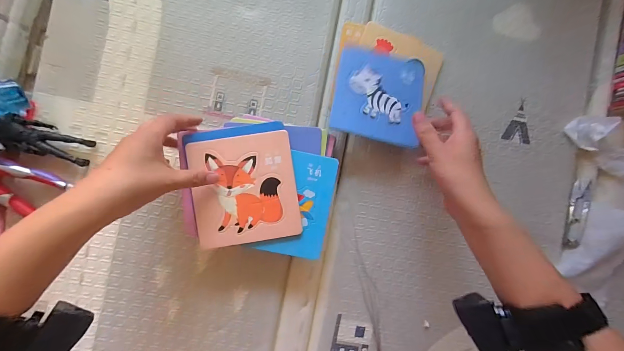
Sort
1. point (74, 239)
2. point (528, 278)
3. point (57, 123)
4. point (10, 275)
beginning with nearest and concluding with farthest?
point (10, 275), point (74, 239), point (528, 278), point (57, 123)

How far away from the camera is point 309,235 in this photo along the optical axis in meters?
0.331

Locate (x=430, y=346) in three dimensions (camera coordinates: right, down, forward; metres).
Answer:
(0.169, 0.244, 0.394)

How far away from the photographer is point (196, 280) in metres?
0.372

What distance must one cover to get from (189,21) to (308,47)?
0.166m

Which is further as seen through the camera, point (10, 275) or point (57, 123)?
point (57, 123)

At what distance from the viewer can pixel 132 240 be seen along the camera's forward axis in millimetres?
370

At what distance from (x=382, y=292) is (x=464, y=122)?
249 millimetres

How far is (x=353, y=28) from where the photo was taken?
0.385m

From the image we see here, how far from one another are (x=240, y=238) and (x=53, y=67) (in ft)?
1.130

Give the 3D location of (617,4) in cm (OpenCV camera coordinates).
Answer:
(45.8, -25.6, 41.4)

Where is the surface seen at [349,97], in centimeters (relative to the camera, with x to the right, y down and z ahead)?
(4.7, -9.9, 35.2)

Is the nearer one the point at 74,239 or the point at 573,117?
the point at 74,239

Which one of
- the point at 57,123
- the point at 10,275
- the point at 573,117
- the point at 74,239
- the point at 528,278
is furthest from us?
the point at 573,117

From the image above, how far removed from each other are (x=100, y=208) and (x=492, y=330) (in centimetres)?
35.6

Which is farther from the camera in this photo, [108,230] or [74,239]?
[108,230]

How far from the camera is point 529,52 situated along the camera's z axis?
0.393m

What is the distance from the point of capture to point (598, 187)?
1.374 ft

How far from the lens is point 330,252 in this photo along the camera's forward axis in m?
0.391

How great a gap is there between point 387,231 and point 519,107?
0.875ft

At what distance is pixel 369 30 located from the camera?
0.385m

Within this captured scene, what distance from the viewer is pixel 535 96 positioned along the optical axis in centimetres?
39.9

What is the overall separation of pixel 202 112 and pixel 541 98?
0.481 meters
